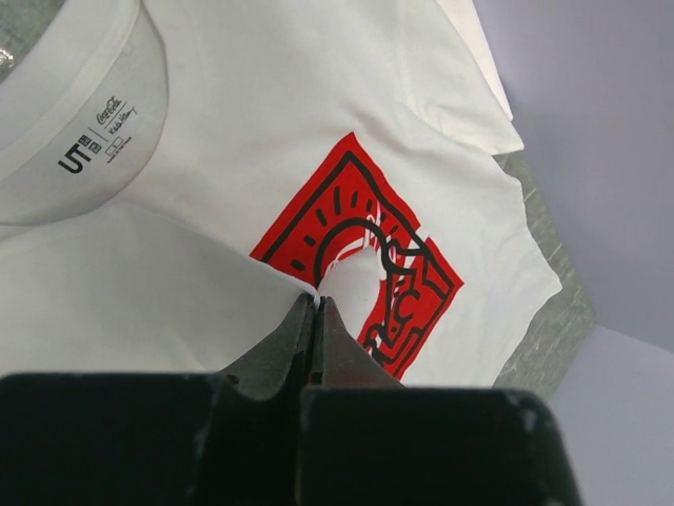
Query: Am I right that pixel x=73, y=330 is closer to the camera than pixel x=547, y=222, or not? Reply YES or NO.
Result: YES
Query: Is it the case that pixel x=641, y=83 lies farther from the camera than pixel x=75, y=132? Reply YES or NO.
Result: YES
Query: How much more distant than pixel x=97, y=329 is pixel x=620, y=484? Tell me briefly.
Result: Just about 48.2 cm.
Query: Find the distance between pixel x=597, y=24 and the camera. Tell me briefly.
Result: Estimated at 29.9 cm.
